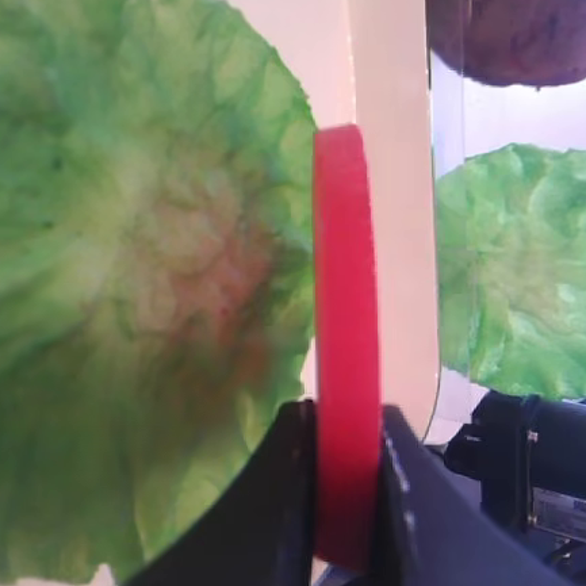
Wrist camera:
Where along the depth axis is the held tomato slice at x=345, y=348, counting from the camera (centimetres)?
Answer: ~9.5 centimetres
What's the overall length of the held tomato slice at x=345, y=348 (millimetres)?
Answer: ~71 millimetres
